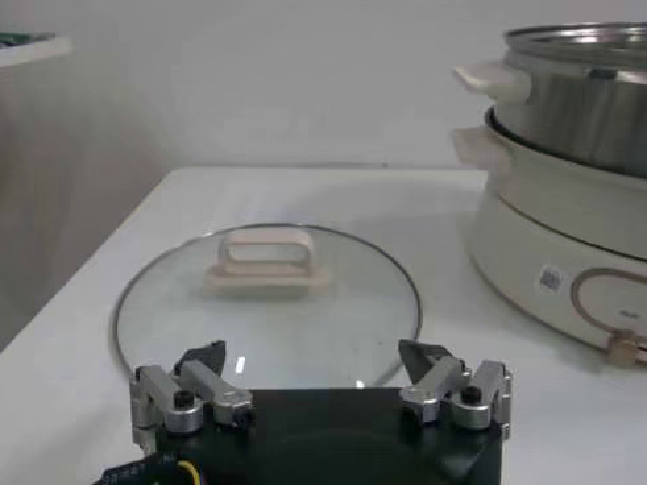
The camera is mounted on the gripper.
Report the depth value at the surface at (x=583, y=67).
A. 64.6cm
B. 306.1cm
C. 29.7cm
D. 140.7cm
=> C.
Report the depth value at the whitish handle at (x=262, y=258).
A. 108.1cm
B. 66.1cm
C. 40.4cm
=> C.
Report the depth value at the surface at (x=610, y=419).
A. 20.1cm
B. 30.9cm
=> B.
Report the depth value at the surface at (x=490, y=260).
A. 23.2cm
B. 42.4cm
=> B.
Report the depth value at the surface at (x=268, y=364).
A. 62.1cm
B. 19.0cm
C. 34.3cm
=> C.
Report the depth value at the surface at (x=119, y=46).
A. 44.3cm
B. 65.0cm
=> B.
